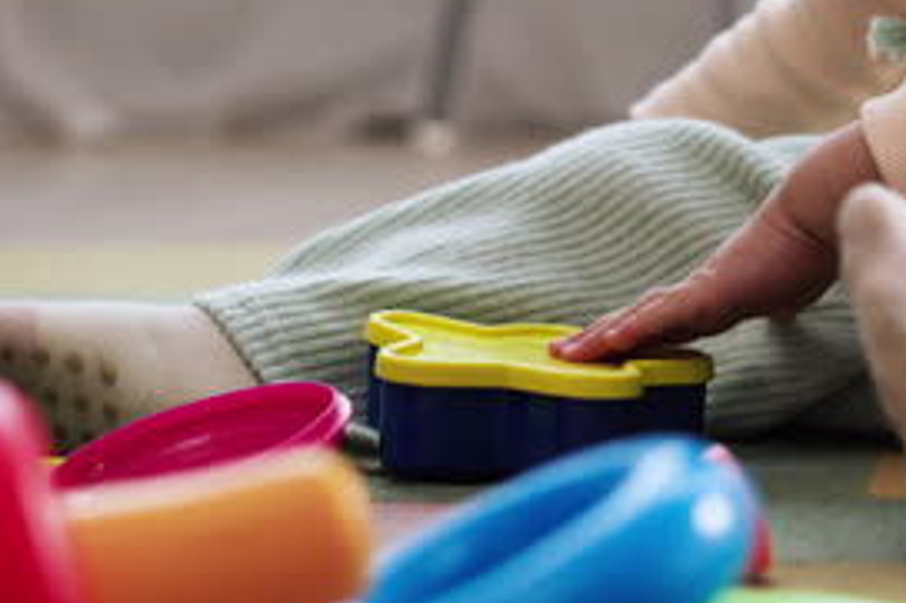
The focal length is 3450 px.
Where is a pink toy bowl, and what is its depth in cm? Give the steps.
Location: (211, 434)
Edge pixels: (54, 471), (348, 401)
Size in pixels = √((348 − 54)² + (471 − 401)²) = 302 px
Real size ≈ 8.8 cm
Depth = focal length × real size / size in pixels = 3450 × 8.8 / 302 = 100.5 cm
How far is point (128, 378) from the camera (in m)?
1.088
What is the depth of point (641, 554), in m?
0.720
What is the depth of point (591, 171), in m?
1.190
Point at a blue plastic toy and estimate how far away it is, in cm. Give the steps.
Location: (511, 394)
Edge pixels: (368, 394), (701, 398)
Size in pixels = √((701 − 368)² + (398 − 394)²) = 333 px
Real size ≈ 10.1 cm
Depth = focal length × real size / size in pixels = 3450 × 10.1 / 333 = 104.6 cm
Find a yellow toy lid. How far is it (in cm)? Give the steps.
Location: (514, 358)
Edge pixels: (368, 341), (711, 378)
Size in pixels = √((711 − 368)² + (378 − 341)²) = 345 px
Real size ≈ 10.5 cm
Depth = focal length × real size / size in pixels = 3450 × 10.5 / 345 = 105.0 cm
